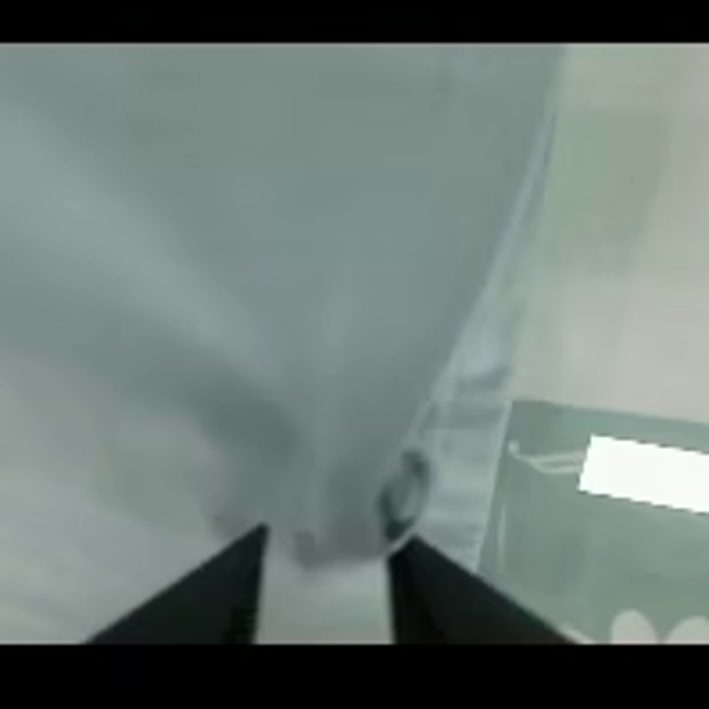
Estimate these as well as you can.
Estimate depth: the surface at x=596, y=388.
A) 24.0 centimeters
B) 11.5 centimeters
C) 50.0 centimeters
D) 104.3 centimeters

A

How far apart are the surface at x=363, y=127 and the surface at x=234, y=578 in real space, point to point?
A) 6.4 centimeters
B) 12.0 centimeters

B

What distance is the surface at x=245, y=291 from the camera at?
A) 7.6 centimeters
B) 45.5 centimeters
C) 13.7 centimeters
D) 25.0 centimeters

D

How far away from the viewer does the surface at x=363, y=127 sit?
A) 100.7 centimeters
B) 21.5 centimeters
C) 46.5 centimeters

B

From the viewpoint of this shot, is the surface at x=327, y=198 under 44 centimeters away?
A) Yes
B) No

A

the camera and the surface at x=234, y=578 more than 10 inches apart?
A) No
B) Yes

A

